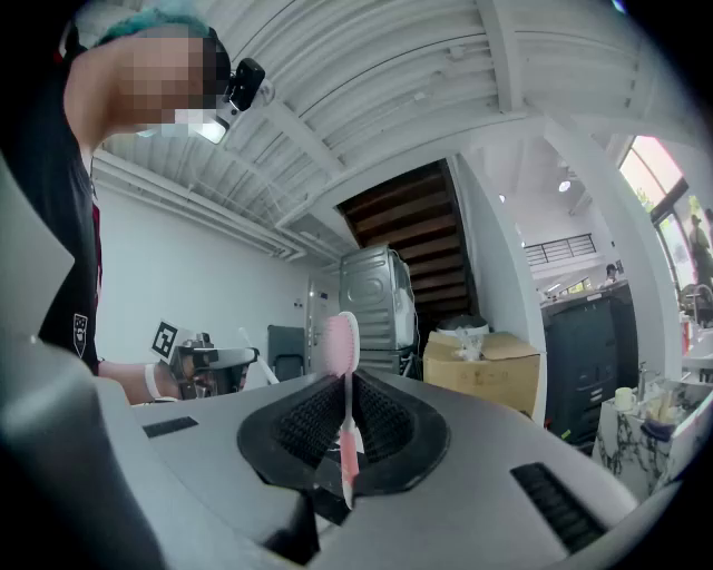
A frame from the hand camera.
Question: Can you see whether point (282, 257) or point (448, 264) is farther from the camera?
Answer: point (282, 257)

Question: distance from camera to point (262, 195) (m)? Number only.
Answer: 1.75

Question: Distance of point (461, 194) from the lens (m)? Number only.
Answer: 1.55

